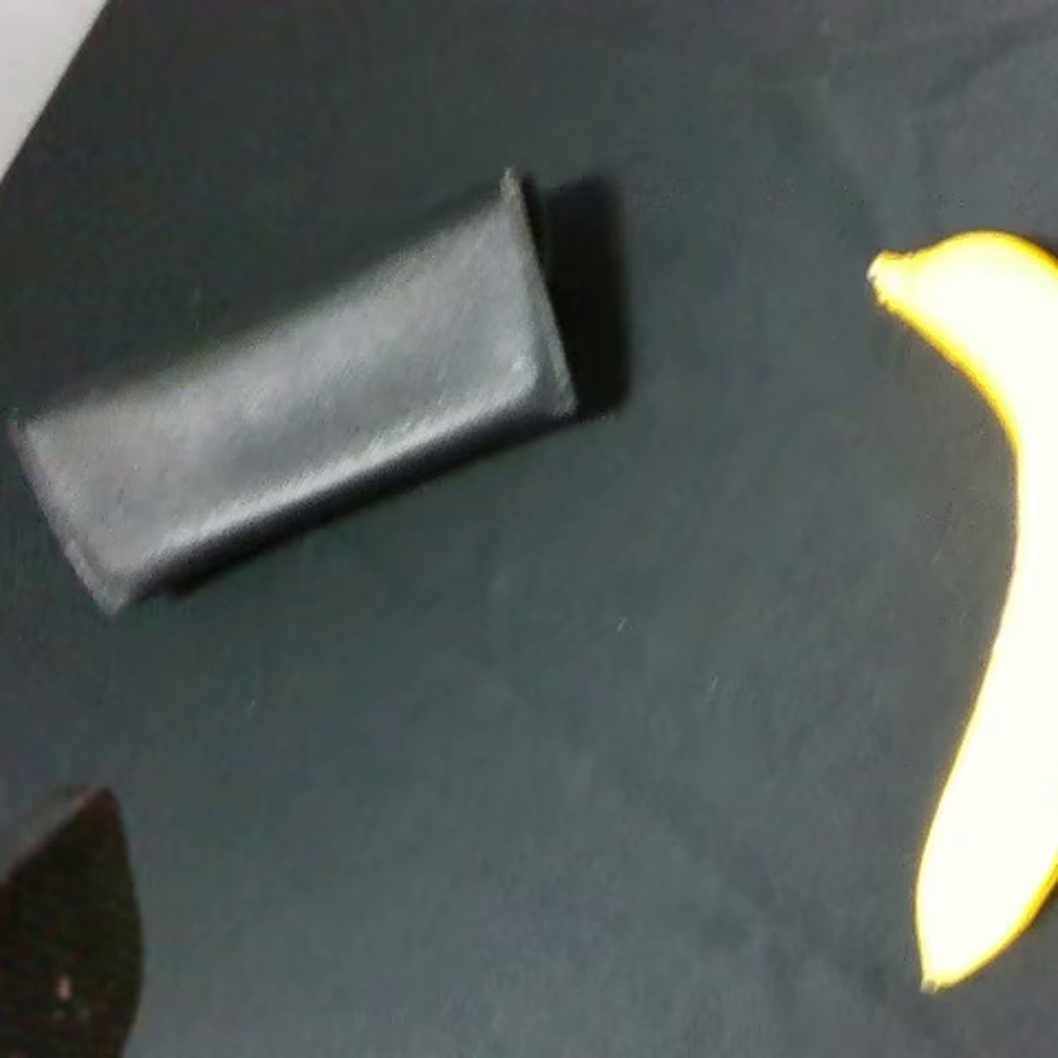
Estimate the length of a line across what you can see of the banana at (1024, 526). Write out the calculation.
Actual size: about 16.6 cm
Endpoints: (1004, 235), (1051, 888)
Size in the image = sqrt((1051 - 1004)^2 + (888 - 235)^2) = 655 px
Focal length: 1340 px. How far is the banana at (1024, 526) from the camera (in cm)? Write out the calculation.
Depth = focal length * actual size / size in the image = 1340 * 16.6 / 655 = 34.0 cm
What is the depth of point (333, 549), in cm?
42.0
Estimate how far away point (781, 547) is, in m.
0.373
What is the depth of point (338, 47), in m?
0.454
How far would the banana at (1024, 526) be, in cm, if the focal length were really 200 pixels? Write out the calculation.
Depth = focal length * actual size / size in the image = 200 * 16.6 / 655 = 5.1 cm
